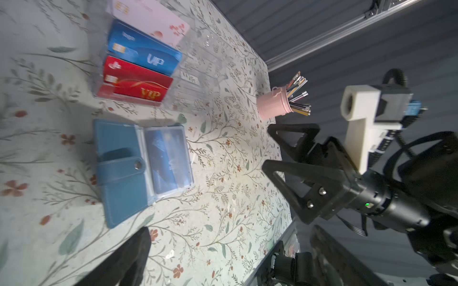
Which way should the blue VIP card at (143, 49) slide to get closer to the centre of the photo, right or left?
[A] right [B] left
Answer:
A
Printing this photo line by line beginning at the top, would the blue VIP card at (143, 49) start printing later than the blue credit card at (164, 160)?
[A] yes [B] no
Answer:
B
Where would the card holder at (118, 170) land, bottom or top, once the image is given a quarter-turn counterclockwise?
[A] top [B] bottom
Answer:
B
